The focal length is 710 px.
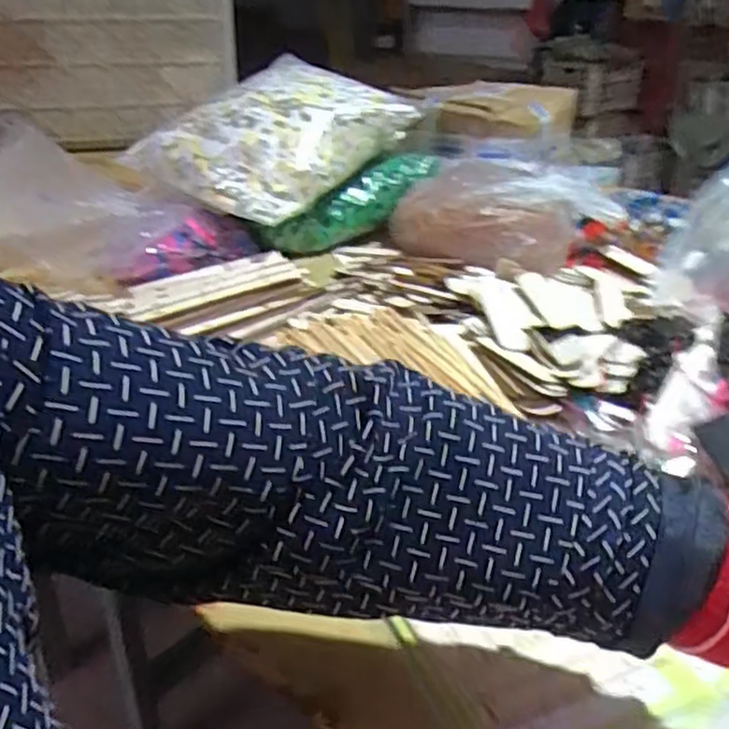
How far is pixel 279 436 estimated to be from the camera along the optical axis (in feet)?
0.933

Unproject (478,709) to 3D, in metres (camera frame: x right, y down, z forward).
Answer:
(0.062, 0.186, 0.382)

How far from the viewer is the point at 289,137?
94.3 centimetres

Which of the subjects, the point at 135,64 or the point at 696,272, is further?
the point at 135,64

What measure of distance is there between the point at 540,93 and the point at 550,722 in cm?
106.9

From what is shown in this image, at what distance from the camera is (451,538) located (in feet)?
0.998

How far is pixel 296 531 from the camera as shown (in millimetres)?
293

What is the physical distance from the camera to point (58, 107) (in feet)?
5.312

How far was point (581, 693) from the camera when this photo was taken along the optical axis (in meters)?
0.397

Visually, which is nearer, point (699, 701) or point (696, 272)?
point (699, 701)

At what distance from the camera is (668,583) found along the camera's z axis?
0.298m

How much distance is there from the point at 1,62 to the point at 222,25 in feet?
1.658

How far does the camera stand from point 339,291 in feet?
2.839

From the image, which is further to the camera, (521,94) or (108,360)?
(521,94)

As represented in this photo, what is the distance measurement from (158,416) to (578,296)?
2.010ft

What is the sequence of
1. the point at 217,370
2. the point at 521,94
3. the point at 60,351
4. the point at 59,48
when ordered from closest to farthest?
1. the point at 60,351
2. the point at 217,370
3. the point at 521,94
4. the point at 59,48

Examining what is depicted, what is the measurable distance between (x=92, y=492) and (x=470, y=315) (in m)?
0.547

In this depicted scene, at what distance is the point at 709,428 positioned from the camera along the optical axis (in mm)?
535

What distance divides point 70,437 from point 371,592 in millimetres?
143

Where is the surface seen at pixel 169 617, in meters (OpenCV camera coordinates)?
(-0.278, 0.360, 1.011)

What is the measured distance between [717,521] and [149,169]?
845 mm

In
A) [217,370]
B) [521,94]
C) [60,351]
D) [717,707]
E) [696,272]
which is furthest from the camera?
[521,94]

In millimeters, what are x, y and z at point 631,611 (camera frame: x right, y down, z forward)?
(114, 105, 302)
